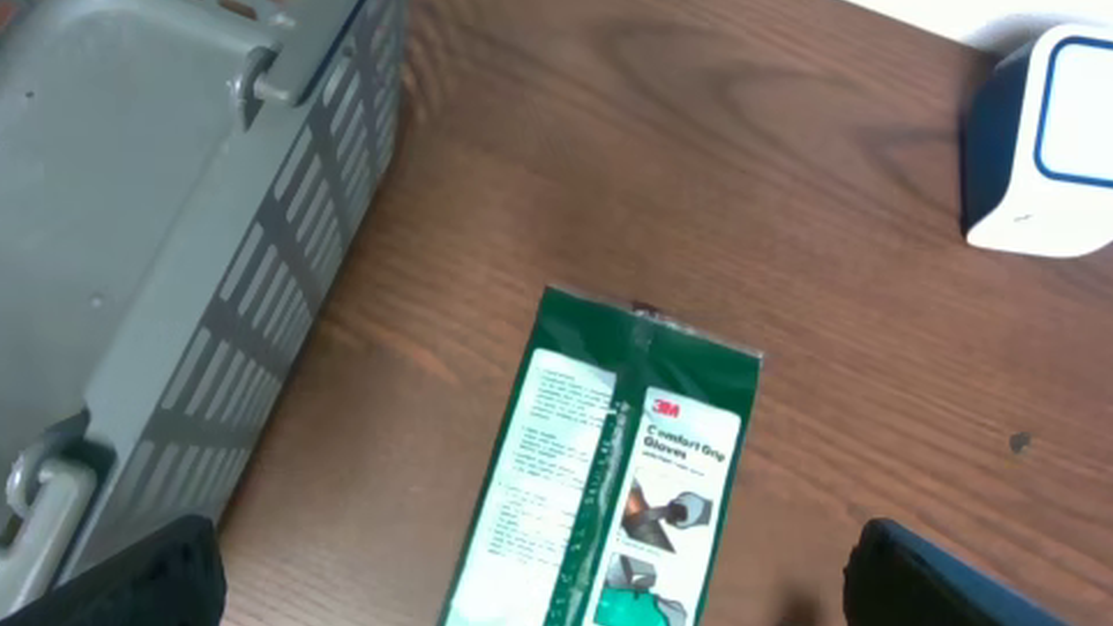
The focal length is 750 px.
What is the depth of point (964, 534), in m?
0.445
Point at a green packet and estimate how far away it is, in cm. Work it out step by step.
Location: (573, 608)
Endpoints: (482, 495), (712, 563)
Size in pixels = sqrt((712 - 482)^2 + (563 - 495)^2) = 240 px
Actual size: about 13.5 cm
Depth = focal length * actual size / size in pixels = 750 * 13.5 / 240 = 42.2 cm
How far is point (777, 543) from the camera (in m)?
0.434
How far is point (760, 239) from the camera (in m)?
0.481
